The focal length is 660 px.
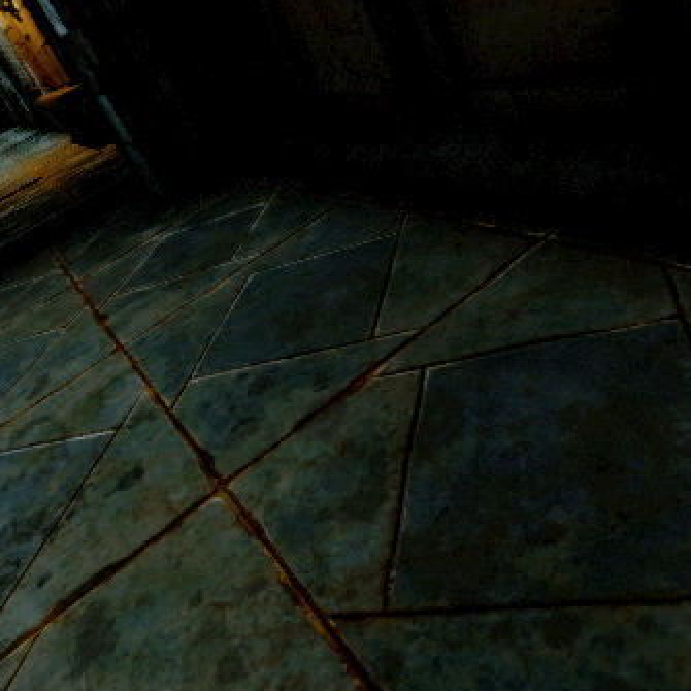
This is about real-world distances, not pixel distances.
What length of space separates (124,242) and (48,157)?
217 inches

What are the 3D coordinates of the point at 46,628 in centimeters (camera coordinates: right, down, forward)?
(-54, 50, 124)

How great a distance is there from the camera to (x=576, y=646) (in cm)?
83

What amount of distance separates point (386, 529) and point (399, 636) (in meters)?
0.19

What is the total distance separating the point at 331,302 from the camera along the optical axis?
1.79 metres

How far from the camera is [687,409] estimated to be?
40.7 inches

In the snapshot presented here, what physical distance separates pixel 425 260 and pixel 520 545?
939mm

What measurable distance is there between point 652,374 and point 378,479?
0.50 meters

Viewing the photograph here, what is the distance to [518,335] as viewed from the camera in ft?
4.42

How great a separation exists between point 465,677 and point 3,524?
1.19 metres

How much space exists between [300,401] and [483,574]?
63 centimetres

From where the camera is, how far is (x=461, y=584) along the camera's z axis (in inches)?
38.0

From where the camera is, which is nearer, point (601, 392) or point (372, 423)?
point (601, 392)

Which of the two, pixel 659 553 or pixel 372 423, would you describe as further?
pixel 372 423

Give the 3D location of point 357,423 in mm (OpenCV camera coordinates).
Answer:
(25, 150, 1337)

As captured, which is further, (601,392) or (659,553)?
(601,392)

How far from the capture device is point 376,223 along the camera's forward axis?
82.0 inches

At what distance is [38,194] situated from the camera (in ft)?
18.8

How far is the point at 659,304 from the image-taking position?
49.2 inches

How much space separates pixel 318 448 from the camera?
1326mm

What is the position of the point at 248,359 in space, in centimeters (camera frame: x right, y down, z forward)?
(-25, 3, 172)

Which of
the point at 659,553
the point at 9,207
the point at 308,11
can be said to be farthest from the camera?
the point at 9,207

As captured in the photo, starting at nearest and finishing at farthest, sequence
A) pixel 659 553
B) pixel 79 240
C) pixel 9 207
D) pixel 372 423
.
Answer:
pixel 659 553 < pixel 372 423 < pixel 79 240 < pixel 9 207
